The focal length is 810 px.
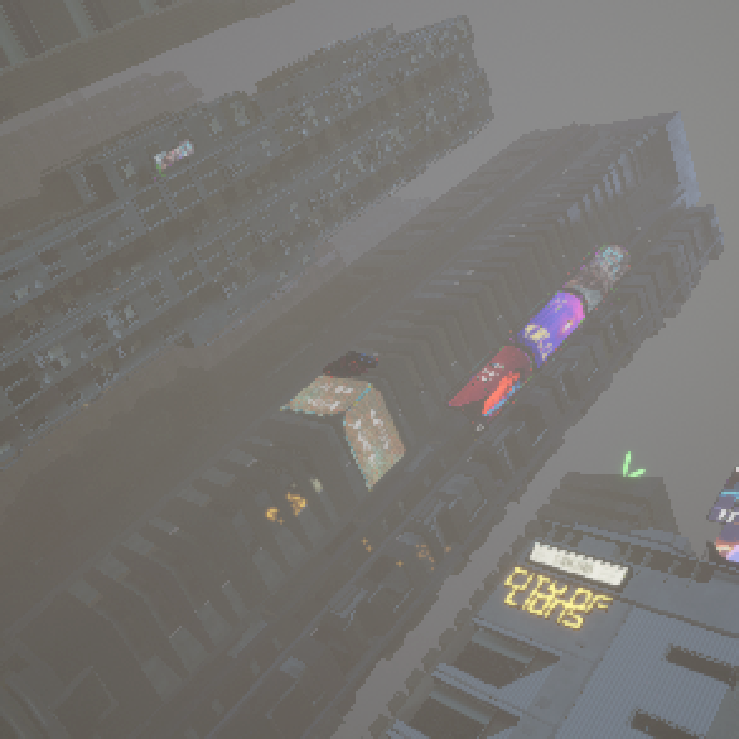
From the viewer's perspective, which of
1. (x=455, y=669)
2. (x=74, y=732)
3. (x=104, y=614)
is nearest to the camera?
(x=74, y=732)

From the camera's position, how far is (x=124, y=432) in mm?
76703

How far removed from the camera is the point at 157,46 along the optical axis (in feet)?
214

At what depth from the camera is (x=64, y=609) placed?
219 feet

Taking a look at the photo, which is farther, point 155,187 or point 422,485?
point 422,485

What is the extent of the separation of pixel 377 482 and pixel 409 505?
3.83 meters

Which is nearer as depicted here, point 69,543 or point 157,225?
point 157,225

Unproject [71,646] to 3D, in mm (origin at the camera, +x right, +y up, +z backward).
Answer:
(-22287, -20338, -62230)

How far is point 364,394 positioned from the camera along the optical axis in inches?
3091

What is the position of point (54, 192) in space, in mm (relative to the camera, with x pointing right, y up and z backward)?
(-26984, 15252, -67039)

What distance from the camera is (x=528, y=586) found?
2916 inches

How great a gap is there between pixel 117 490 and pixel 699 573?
167ft

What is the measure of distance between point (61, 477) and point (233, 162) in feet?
104

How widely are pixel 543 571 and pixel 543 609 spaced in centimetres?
463

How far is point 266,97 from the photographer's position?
2831 inches

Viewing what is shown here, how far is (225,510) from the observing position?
235 ft

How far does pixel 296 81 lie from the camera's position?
74.1 m

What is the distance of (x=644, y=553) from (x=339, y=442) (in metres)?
28.7

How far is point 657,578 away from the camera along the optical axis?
228ft

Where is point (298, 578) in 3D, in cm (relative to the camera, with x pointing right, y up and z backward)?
(-638, -1818, -7396)

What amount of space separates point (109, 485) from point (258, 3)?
46234mm

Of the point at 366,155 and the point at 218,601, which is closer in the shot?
the point at 218,601

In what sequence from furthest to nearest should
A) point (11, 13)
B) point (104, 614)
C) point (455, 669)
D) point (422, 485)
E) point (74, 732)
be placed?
point (422, 485), point (455, 669), point (104, 614), point (74, 732), point (11, 13)
